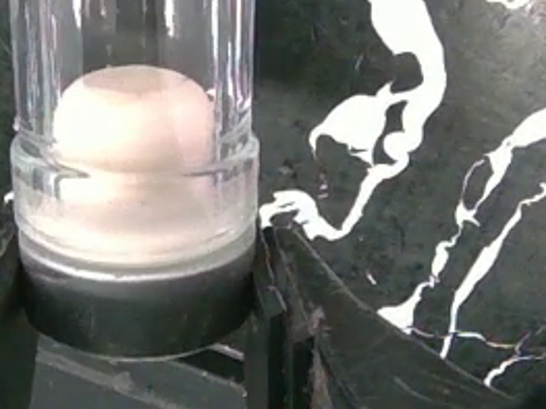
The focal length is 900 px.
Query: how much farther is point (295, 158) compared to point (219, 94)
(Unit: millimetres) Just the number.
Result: 91
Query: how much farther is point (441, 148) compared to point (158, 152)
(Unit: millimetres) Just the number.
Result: 90
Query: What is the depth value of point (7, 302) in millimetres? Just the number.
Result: 111
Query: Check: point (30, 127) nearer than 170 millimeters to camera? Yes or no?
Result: Yes.
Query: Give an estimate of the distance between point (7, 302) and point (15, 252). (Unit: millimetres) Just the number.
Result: 17
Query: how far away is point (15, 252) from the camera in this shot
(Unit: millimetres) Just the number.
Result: 127
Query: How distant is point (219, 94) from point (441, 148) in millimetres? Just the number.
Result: 97
